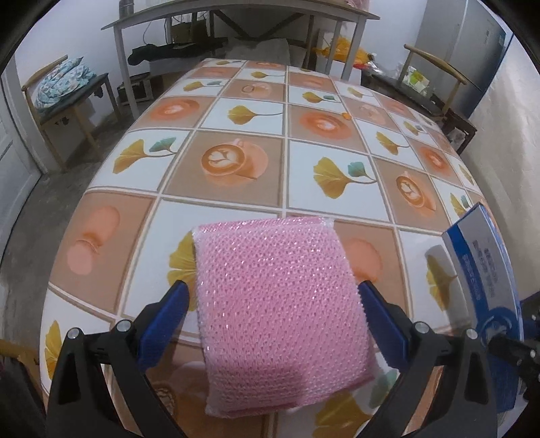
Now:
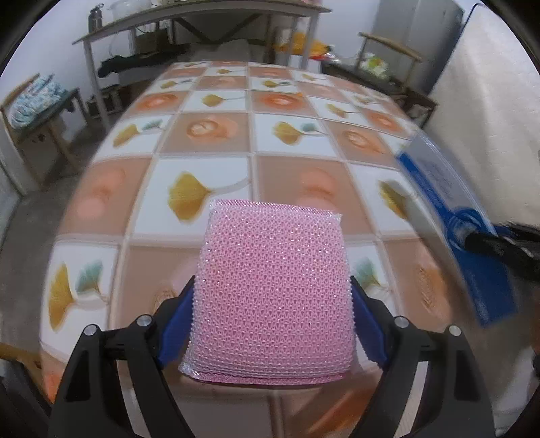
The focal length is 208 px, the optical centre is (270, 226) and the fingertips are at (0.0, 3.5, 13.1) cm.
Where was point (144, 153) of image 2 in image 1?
[146, 192]
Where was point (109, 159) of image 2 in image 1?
[106, 190]
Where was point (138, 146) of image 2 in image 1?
[140, 176]
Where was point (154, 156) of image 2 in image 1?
[158, 197]
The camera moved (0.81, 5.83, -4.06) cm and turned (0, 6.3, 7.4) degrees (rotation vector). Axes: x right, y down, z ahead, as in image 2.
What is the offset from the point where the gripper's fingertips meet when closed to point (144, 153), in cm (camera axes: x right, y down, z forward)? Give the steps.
Same point in image 1: (146, 192)
Lens distortion: too large to triangulate
Estimated depth ≈ 17.8 cm
Right of the camera ≈ -13.1 cm
Down from the camera ≈ -7.6 cm
From the fingertips = (right, down, depth) - fingertips = (-13.1, -7.6, 17.8) - (0.0, 3.5, 13.1) = (-13.1, -11.1, 4.7) cm
Would the fingertips close on that exact spot? no
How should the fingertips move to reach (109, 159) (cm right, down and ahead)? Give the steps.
Same point in image 1: (106, 190)
Lens distortion: too large to triangulate
Estimated depth ≈ 16.7 cm
Right of the camera ≈ -17.4 cm
Down from the camera ≈ -7.3 cm
From the fingertips = (right, down, depth) - fingertips = (-17.4, -7.3, 16.7) - (0.0, 3.5, 13.1) = (-17.4, -10.8, 3.6) cm
Would the fingertips close on that exact spot? no
